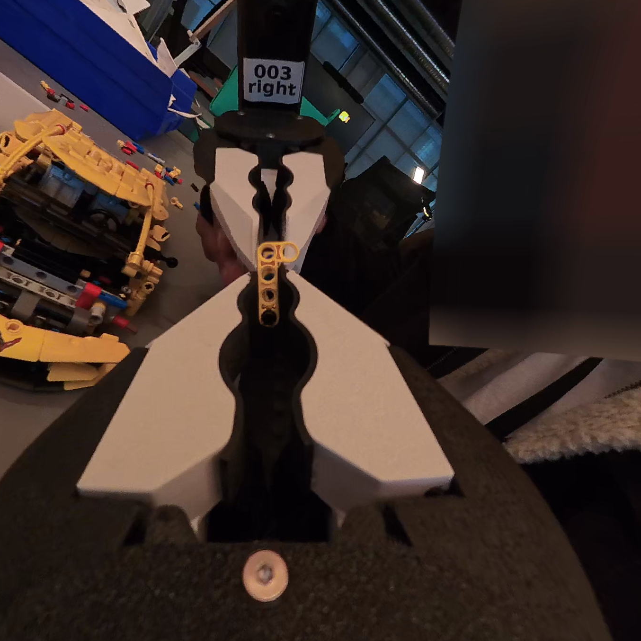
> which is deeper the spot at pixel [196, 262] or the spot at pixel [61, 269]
The spot at pixel [196, 262].
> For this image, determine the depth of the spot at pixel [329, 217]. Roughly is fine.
0.38 m.
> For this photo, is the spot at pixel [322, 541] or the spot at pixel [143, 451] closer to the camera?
The spot at pixel [143, 451].
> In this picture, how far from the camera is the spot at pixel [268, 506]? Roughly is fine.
0.20 m.
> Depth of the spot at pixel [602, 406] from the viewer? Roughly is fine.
0.26 m.
